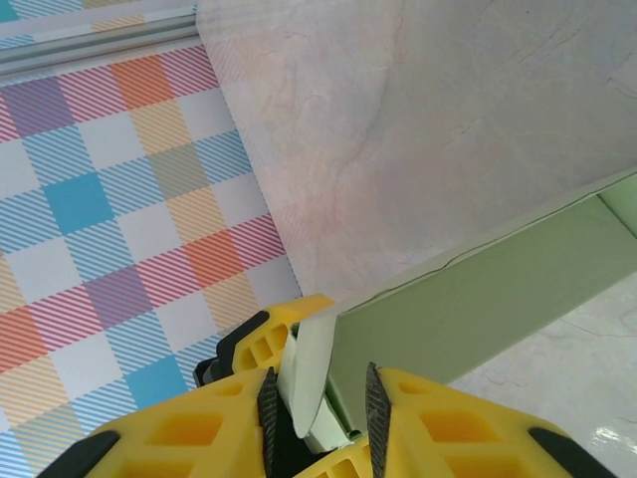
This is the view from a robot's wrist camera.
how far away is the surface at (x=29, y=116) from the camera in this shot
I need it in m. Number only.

0.65

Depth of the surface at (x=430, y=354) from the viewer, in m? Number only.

0.13

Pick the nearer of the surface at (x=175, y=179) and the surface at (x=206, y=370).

surface at (x=206, y=370)

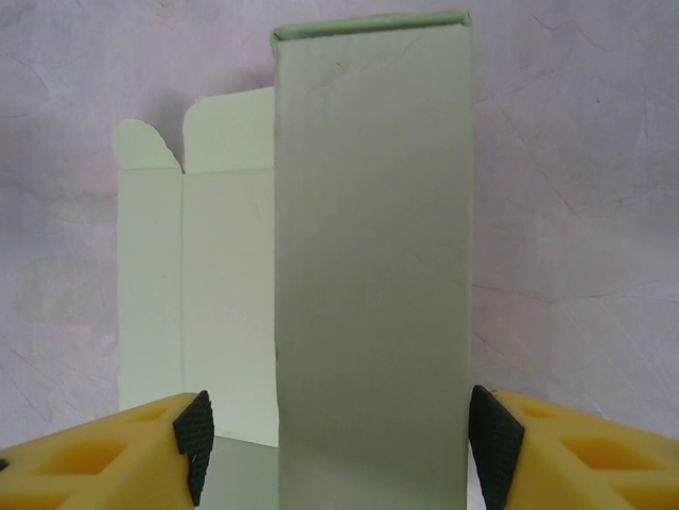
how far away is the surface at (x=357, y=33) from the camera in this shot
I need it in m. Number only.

0.09

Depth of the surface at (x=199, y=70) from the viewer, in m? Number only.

0.22

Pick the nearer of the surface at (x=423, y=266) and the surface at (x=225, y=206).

surface at (x=423, y=266)

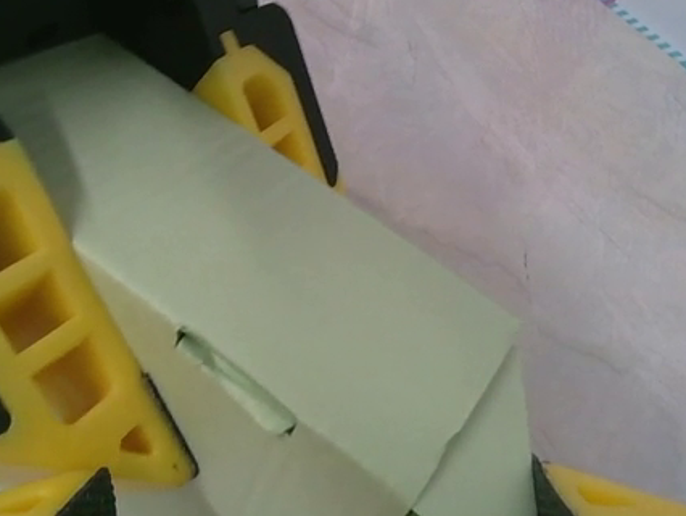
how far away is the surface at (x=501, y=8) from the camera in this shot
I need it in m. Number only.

0.50

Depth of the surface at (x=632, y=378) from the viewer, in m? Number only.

0.30

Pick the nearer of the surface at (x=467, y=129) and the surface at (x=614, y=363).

surface at (x=614, y=363)

